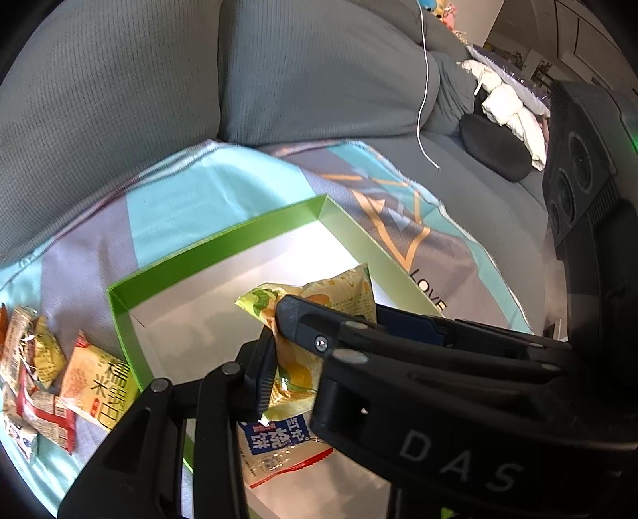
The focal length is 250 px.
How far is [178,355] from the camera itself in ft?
0.531

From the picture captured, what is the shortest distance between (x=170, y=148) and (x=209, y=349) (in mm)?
284

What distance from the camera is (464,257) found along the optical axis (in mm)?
307

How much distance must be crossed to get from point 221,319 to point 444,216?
1.211ft

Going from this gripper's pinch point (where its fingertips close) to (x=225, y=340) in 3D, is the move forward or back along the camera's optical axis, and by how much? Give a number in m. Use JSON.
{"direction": "forward", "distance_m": 0.051}

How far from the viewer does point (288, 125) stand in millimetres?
378

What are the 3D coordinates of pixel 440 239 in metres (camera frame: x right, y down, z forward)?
(0.161, -0.028, 0.298)

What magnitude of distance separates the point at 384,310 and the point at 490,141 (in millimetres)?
1037

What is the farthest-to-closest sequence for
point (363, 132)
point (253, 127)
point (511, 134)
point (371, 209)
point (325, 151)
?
point (511, 134), point (363, 132), point (325, 151), point (253, 127), point (371, 209)

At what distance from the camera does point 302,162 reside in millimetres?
373

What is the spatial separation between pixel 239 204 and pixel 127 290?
0.577 ft

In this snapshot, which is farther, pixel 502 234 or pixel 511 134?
pixel 511 134

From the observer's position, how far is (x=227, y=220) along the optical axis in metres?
0.263

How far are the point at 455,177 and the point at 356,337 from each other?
63.6 centimetres

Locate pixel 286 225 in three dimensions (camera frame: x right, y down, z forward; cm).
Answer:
(-3.0, -3.3, 22.5)

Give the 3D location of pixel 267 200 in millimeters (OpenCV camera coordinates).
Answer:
(-67, -78, 303)

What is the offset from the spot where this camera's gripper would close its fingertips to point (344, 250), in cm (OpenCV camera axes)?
(2.5, -4.5, 11.1)

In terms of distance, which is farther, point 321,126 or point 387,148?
point 387,148

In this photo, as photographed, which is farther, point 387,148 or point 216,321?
point 387,148

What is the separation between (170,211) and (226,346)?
0.183m

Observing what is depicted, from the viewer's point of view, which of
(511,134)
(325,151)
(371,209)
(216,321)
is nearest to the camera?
(216,321)

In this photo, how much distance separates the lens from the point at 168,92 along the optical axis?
8.49 inches

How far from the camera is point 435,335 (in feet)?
0.334

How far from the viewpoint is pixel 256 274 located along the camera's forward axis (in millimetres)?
219

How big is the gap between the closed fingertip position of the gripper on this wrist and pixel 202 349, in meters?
0.108

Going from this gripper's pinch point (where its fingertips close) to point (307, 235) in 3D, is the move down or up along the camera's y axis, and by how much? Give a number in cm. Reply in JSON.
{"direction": "up", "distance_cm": 6.0}

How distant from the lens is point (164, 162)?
278 mm
